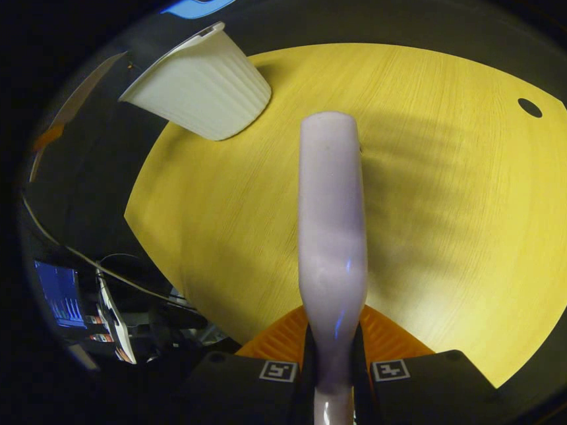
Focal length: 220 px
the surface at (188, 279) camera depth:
0.306 m
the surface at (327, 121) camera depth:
0.099 m
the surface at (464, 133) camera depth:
0.156 m
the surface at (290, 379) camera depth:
0.053 m
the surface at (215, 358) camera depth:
0.067 m
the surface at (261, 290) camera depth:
0.240 m
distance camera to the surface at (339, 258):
0.085 m
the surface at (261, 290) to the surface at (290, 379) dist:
0.193 m
